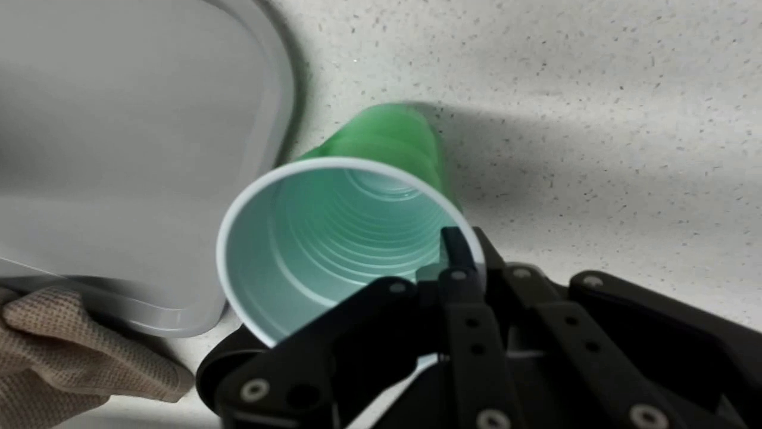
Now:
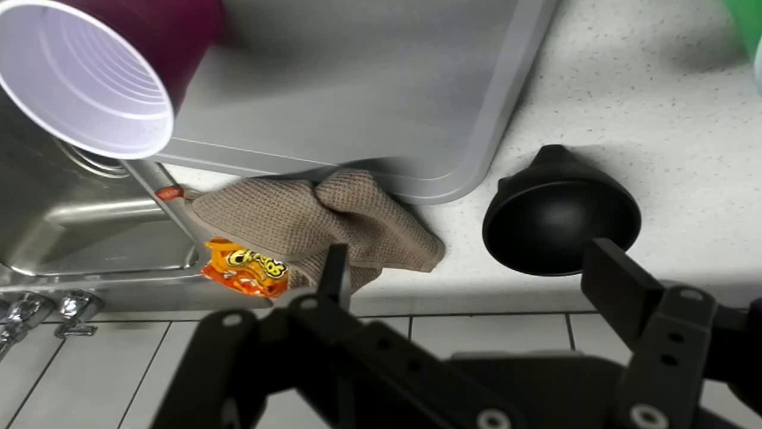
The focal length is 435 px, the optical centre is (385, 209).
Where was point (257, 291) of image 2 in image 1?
out of view
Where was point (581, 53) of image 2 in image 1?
hidden
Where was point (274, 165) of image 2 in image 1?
out of view
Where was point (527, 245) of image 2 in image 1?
hidden
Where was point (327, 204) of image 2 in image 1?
[14, 326]
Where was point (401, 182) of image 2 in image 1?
[132, 305]
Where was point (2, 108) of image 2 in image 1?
out of view
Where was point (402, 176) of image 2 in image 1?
[134, 300]
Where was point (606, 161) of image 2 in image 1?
hidden
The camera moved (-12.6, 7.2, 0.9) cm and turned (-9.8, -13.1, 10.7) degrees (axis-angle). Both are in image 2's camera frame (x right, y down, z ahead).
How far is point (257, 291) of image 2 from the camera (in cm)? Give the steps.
Same point in image 1: out of view, so can't triangulate
Depth ~ 51.1 cm
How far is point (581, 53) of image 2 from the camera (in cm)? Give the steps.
Same point in image 1: hidden, so can't triangulate
Depth ~ 30.8 cm
